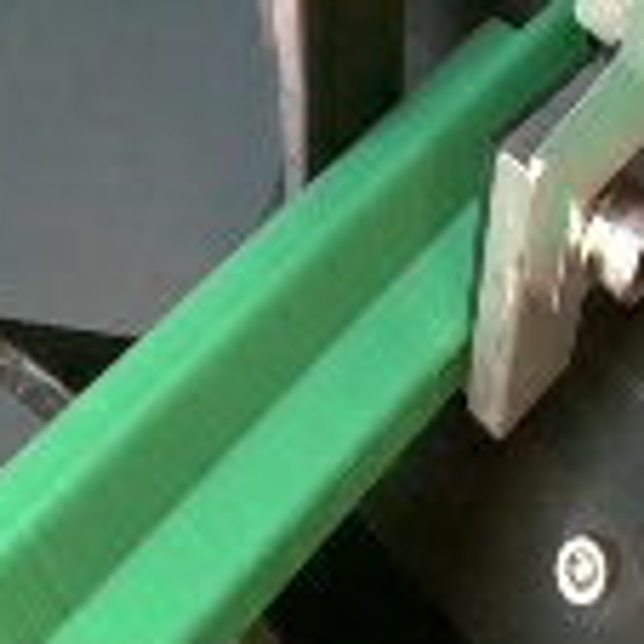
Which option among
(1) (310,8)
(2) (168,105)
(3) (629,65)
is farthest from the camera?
(2) (168,105)

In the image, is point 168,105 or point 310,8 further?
point 168,105

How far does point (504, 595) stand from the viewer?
17.3cm

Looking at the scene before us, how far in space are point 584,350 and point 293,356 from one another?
0.062 meters

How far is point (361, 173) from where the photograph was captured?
14.7 cm

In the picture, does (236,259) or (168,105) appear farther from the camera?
(168,105)

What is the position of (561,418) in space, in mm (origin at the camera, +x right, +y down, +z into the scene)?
(46, 14, 170)

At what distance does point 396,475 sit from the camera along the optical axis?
0.620 feet

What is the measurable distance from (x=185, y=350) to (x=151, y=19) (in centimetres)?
13.9

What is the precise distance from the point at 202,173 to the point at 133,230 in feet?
0.084

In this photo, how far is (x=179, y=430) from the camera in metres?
0.127

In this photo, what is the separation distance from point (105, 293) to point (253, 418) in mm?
129

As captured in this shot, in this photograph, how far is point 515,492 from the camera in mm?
174

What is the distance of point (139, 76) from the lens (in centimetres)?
25.0

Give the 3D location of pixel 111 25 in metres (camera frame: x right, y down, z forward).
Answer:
(-0.058, -0.061, 0.257)

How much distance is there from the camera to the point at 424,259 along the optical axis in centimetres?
15.0

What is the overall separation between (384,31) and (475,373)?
4.8 cm

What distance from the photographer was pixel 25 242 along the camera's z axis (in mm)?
273

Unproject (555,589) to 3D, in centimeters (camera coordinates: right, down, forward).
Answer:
(4.5, 3.9, 16.7)

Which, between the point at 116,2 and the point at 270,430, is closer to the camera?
the point at 270,430

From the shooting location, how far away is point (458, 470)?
181 millimetres

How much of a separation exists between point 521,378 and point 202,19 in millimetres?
135

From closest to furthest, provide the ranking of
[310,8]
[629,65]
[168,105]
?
[629,65]
[310,8]
[168,105]
